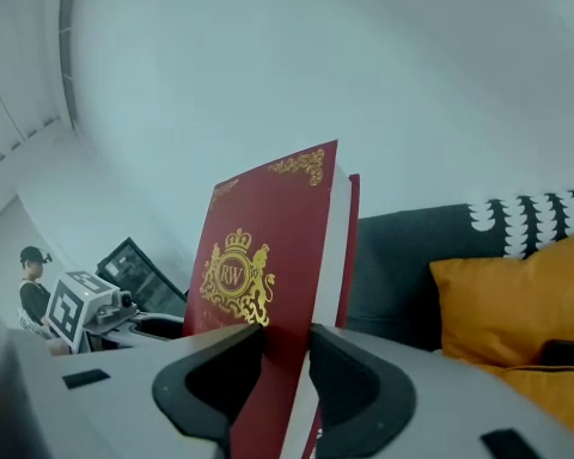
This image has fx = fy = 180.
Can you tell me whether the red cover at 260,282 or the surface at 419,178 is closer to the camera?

The red cover at 260,282

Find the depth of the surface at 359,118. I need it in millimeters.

Around 302 millimeters

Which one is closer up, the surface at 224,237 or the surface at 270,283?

The surface at 270,283

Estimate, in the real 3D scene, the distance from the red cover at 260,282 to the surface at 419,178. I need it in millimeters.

Around 362 millimeters

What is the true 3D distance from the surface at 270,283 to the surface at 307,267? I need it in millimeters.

Around 28 millimeters

